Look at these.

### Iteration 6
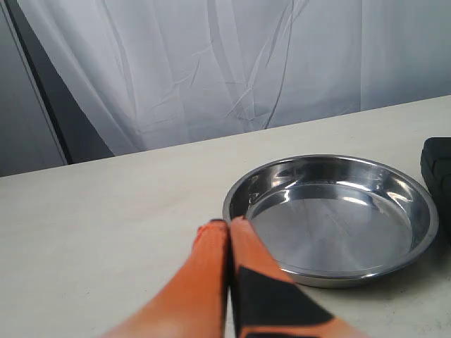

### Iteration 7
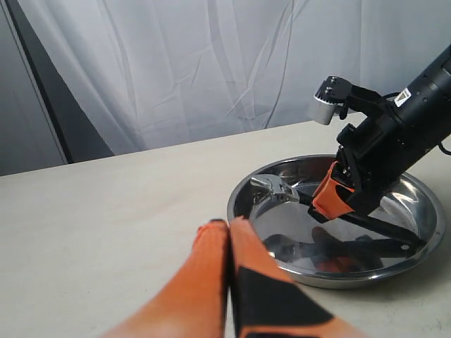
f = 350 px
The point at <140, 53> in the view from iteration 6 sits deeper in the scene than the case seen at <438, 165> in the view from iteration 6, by 31.0 cm.
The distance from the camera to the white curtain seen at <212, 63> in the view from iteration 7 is 74.0 cm.
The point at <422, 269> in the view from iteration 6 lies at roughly 36.6 cm from the camera.
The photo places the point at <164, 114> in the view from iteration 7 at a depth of 79.6 cm.
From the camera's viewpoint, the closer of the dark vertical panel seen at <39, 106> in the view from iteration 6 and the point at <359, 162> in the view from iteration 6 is the point at <359, 162> in the view from iteration 6.
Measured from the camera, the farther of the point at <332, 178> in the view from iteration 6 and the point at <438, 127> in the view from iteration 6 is the point at <438, 127> in the view from iteration 6.
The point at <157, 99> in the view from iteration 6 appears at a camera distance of 78.4 cm.
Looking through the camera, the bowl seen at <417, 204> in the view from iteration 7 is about 41.9 cm away.
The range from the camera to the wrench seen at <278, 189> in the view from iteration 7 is 45.9 cm.
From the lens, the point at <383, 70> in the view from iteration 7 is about 77.2 cm away.
